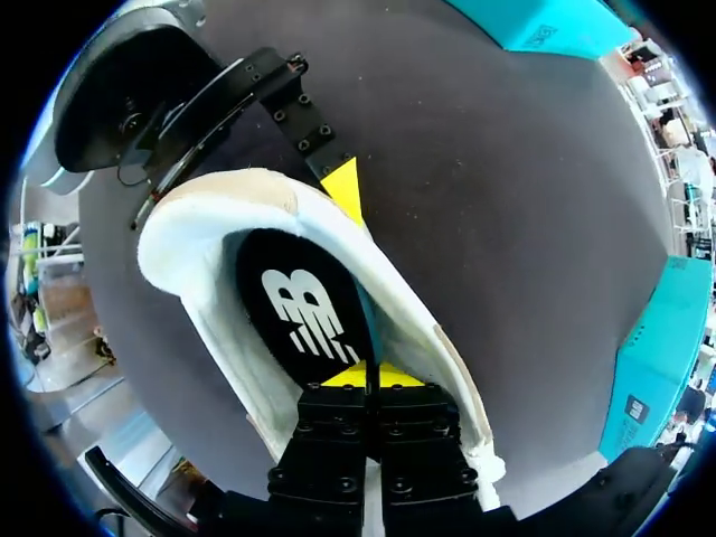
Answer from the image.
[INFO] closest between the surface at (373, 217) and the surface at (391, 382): the surface at (391, 382)
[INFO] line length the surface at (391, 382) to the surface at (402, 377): 0.006 metres
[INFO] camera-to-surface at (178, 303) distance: 0.161 metres
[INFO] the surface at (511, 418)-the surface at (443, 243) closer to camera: the surface at (443, 243)
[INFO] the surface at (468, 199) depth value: 0.156 metres
